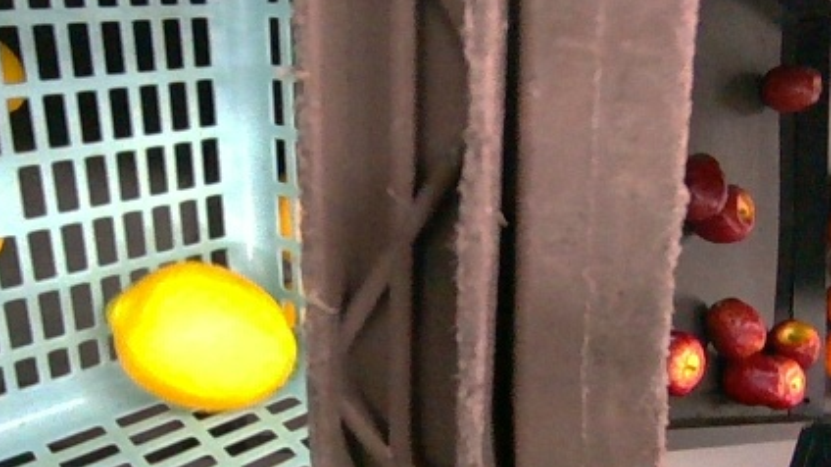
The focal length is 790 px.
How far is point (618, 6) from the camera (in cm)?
6.7
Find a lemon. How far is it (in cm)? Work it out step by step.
Pixel: (202, 336)
Edges: (130, 375), (276, 302)
Span in the image = √((276 - 130)² + (375 - 302)²) = 163 px
True span ≈ 6.9 cm
Distance from the camera = focal length · true span / span in the image = 790 · 6.9 / 163 = 33.4 cm
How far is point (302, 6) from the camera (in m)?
0.070
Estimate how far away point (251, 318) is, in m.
0.338
